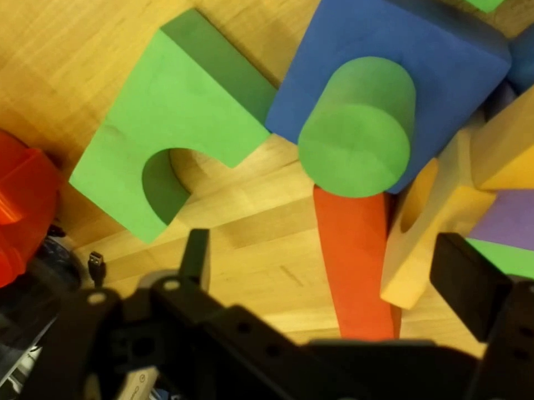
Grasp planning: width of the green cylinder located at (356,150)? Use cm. I'd estimate 3.6 centimeters.
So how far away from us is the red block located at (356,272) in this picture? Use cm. 24.6 centimeters or so.
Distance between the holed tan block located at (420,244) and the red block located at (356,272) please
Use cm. It's about 8.2 centimeters.
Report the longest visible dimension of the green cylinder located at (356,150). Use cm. Roughly 5.6 centimeters at its longest.
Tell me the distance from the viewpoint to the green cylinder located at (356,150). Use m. Approximately 0.140 meters.
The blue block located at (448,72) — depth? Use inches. Around 6.2 inches.
